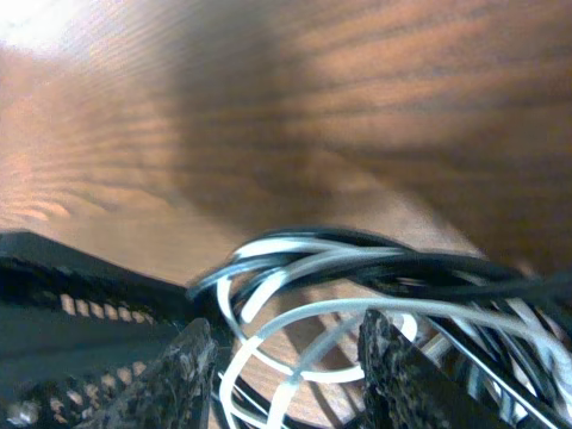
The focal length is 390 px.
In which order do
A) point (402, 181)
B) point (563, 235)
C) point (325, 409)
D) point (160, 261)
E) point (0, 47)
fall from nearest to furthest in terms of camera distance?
1. point (563, 235)
2. point (402, 181)
3. point (325, 409)
4. point (160, 261)
5. point (0, 47)

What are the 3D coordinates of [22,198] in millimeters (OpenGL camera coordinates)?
(-309, 19, -442)

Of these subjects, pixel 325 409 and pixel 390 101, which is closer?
pixel 390 101

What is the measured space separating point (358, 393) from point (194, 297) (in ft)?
0.26

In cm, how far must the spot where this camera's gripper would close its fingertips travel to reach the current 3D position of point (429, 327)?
5.6

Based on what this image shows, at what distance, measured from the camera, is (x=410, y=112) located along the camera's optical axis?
14.5cm

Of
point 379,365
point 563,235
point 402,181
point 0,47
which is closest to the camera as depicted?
point 379,365

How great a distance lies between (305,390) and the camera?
176mm

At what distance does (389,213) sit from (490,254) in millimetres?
38

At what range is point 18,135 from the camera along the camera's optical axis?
452 millimetres

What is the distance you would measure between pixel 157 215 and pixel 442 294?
200mm

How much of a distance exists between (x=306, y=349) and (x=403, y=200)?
8.0 cm

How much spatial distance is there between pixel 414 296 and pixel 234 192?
0.407 ft

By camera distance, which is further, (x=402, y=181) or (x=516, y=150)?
(x=402, y=181)

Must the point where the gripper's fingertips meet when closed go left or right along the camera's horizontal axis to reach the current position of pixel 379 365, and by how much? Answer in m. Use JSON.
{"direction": "right", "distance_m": 0.024}

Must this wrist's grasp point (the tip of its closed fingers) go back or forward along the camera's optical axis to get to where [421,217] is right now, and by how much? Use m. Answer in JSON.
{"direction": "forward", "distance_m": 0.049}

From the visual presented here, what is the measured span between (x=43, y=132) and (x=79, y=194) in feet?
0.37

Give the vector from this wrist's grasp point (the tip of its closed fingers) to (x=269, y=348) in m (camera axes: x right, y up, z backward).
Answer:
(-0.006, -0.032, -0.097)

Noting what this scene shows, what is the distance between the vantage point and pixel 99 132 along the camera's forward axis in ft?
1.02

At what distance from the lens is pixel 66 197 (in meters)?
0.36

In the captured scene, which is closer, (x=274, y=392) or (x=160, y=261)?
(x=274, y=392)

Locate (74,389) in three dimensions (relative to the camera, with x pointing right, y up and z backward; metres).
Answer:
(-0.057, -0.047, -0.103)

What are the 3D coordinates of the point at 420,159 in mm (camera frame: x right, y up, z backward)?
(49, 20, -144)

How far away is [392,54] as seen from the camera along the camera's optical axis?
150 mm

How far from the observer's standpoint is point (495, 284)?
0.10m

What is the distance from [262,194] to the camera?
19.4 centimetres

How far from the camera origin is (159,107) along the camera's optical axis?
0.838 ft
